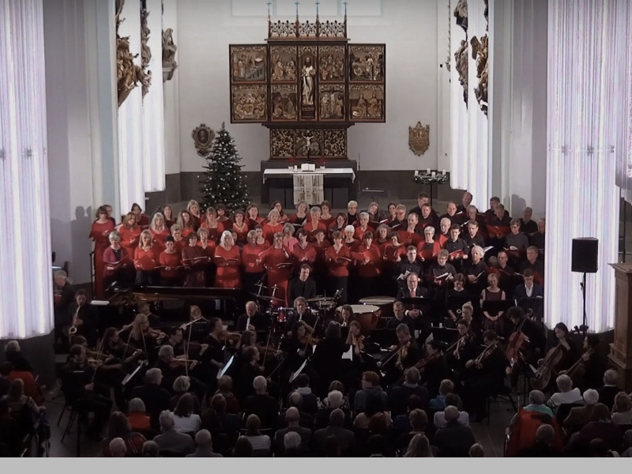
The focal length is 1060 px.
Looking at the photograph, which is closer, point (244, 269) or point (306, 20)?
point (244, 269)

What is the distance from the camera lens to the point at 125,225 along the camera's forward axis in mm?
17169

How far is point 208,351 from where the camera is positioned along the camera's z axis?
1214cm

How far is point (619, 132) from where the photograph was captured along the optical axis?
13.3 meters

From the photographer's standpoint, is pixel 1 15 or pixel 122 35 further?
pixel 122 35

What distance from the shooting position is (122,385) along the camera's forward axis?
38.9ft

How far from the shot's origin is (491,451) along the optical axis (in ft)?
36.8

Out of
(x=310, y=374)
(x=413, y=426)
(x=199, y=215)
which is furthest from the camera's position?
(x=199, y=215)

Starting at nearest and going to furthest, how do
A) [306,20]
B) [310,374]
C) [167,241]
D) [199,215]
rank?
[310,374]
[167,241]
[199,215]
[306,20]

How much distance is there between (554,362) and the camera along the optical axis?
39.6ft

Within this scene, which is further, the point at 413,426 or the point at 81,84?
the point at 81,84

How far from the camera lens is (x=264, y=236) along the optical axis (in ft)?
56.3

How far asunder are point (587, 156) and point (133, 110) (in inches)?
491

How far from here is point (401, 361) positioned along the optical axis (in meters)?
11.9

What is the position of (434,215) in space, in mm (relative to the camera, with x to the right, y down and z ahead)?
(2074, -381, 18560)

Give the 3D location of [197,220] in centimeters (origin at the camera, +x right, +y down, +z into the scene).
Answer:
(-206, -28, 1846)

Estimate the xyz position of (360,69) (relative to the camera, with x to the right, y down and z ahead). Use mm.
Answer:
(1161, -4345, 27506)

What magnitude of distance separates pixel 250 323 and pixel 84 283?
530cm

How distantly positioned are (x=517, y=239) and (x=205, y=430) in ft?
28.7

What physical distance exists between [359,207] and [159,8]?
7.17 metres

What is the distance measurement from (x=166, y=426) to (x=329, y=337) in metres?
2.76

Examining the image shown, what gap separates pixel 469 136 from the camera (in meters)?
25.3

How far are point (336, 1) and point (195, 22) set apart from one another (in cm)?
402
